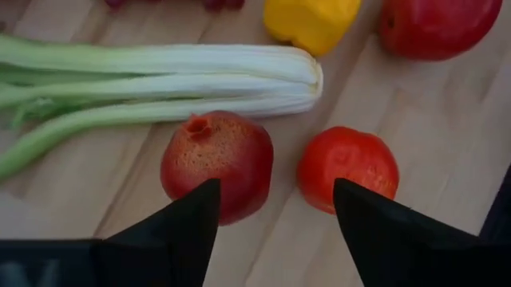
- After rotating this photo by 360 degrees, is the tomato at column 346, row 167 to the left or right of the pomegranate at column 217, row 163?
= right
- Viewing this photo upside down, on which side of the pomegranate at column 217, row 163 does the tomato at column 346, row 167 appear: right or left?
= left
